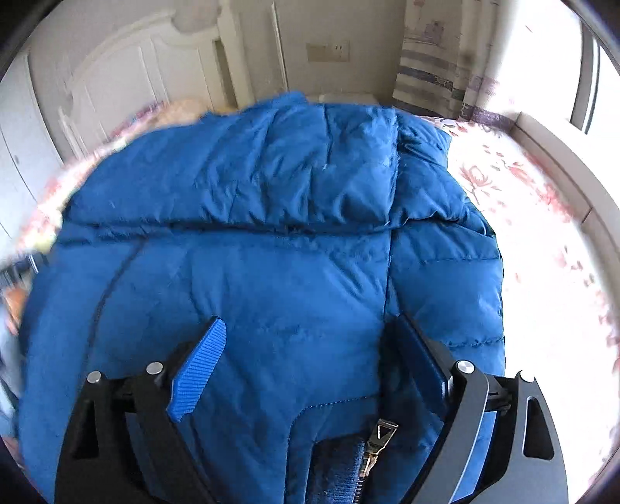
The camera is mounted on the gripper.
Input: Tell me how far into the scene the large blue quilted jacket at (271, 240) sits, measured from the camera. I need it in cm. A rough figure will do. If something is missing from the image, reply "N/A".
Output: 14 centimeters
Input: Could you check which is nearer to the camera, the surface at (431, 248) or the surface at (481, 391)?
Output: the surface at (481, 391)
